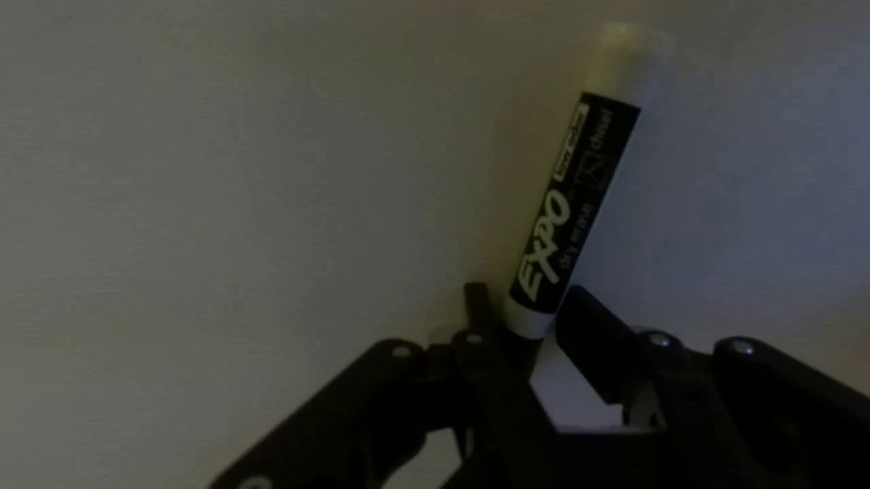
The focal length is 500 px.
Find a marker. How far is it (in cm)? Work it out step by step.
Position in the image: (635, 48)
Edge pixels: (510, 328), (643, 28)
Apparent size = sqrt((643 - 510)^2 + (328 - 28)^2) = 328 px
Real size: about 9.6 cm
Depth = focal length * real size / apparent size = 500 * 9.6 / 328 = 14.6 cm
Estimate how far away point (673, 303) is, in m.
0.168
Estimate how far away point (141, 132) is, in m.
0.158
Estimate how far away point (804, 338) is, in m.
0.170
